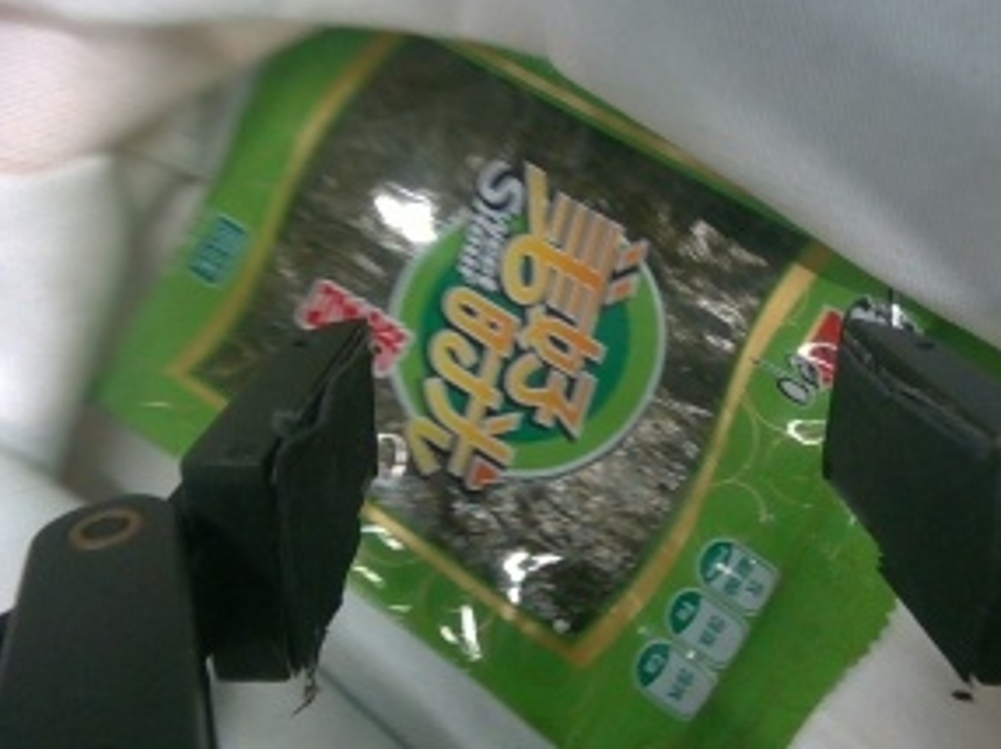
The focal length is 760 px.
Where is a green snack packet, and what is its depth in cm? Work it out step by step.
Pixel: (617, 551)
Opposite edges: (215, 193), (888, 615)
Size in the image = sqrt((888 - 215)^2 + (615 - 193)^2) = 794 px
Real size ≈ 14.6 cm
Depth = focal length * real size / size in the image = 760 * 14.6 / 794 = 14.0 cm
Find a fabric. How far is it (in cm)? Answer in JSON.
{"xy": [978, 85], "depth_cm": 10.7}
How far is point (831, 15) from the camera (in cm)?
10.5
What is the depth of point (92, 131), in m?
0.132
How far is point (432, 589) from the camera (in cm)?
13.3
